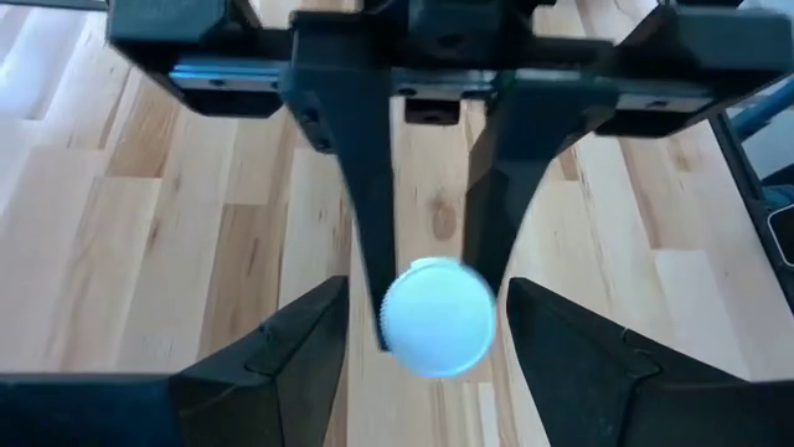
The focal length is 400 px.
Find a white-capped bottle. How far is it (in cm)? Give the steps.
Position in the image: (437, 316)
Edge pixels: (399, 277), (481, 359)
Size in the image = √((481 - 399)² + (359 - 277)²) = 116 px
Actual size ≈ 3.0 cm
Depth = focal length · actual size / size in the image = 400 · 3.0 / 116 = 10.3 cm
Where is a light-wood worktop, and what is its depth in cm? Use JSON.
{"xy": [148, 236], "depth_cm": 26.2}
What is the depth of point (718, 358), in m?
0.271
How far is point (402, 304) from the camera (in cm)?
10.4
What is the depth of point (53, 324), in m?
0.234
